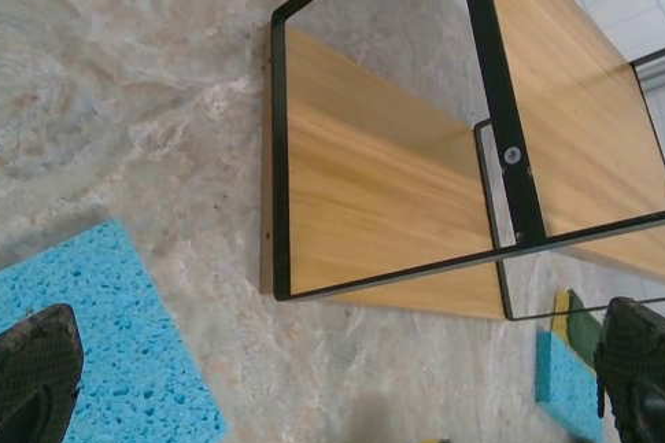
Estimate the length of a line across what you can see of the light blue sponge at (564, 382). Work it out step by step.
Actual span ≈ 9.3 cm
Edge pixels: (560, 338), (570, 433)
Apparent span = sqrt((570 - 560)^2 + (433 - 338)^2) = 96 px
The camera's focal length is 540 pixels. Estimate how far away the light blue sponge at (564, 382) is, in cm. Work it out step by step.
Depth = focal length * actual span / apparent span = 540 * 9.3 / 96 = 52.3 cm
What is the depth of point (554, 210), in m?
0.224
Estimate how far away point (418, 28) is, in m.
0.587
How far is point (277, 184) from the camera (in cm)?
34.2
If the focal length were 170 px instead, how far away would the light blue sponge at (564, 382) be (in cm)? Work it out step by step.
Depth = focal length * actual span / apparent span = 170 * 9.3 / 96 = 16.5 cm
